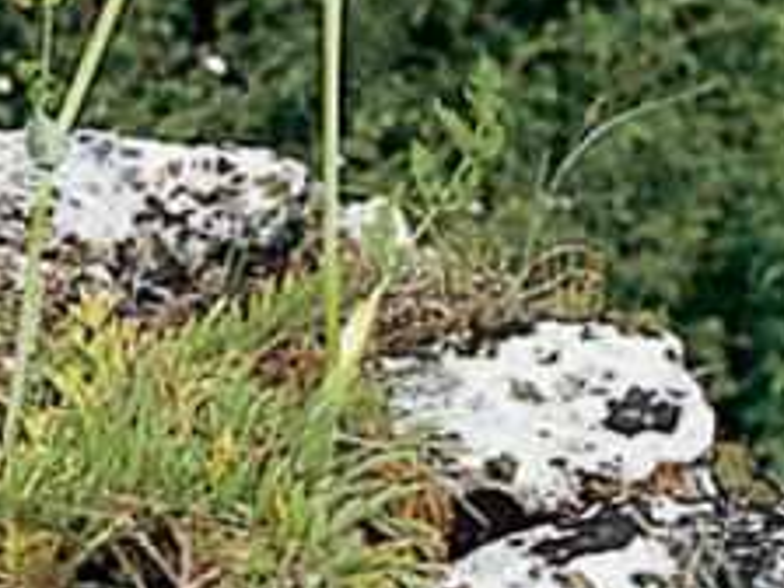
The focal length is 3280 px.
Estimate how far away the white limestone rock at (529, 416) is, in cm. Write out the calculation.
Edge pixels: (406, 426), (684, 356)
Real size ≈ 20.5 cm
Apparent size = √((684 - 406)² + (426 - 356)²) = 287 px
Depth = focal length · real size / apparent size = 3280 · 20.5 / 287 = 234.3 cm
